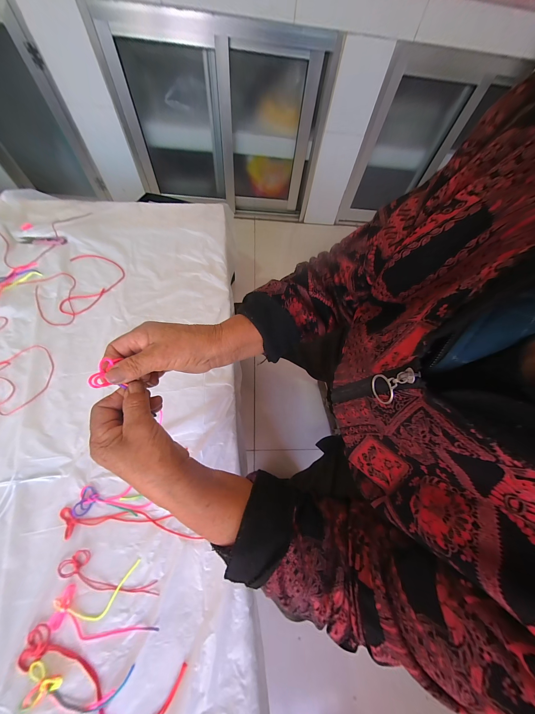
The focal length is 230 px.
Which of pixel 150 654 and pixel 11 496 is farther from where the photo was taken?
pixel 11 496

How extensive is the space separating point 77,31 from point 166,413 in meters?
1.33

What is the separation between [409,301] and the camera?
0.738 feet

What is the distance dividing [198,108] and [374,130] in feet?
2.65

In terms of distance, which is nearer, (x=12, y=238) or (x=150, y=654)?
(x=150, y=654)

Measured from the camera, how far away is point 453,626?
0.14 meters

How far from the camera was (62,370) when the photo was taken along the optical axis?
0.42 m

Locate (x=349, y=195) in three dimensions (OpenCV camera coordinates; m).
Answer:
(0.444, -0.873, 1.255)

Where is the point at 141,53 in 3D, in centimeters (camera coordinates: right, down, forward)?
(-48.5, -116.5, 89.2)

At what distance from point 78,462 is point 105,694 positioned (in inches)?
10.34

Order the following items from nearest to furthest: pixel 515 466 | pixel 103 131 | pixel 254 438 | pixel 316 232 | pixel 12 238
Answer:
pixel 515 466
pixel 12 238
pixel 254 438
pixel 103 131
pixel 316 232

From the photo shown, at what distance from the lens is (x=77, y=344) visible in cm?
44.6

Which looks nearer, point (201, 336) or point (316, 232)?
point (201, 336)

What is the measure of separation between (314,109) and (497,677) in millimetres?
1622

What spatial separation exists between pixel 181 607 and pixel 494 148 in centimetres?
54.6

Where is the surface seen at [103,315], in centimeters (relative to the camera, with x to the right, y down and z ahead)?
(-33.8, -8.6, 47.8)

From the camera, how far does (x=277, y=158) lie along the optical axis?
1.16m

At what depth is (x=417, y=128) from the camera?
1.12m

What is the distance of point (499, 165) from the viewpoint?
144 millimetres

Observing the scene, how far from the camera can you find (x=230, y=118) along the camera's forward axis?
103.0 centimetres

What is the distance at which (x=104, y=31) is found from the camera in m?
0.78

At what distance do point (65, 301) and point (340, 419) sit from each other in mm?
575

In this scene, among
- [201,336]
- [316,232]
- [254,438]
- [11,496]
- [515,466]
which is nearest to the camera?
[515,466]
